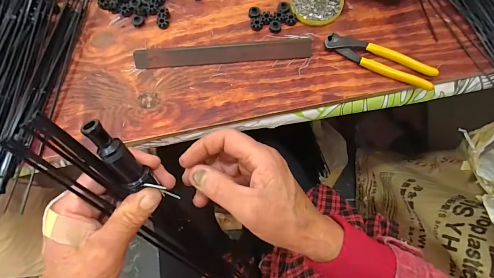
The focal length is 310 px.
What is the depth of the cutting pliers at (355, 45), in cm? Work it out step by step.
Edges: (324, 42), (433, 84)
Actual size across the view ≈ 17.2 cm
Size in the image = √((433 - 324)² + (84 - 42)²) = 117 px
Depth = focal length × actual size / size in the image = 310 × 17.2 / 117 = 45.6 cm
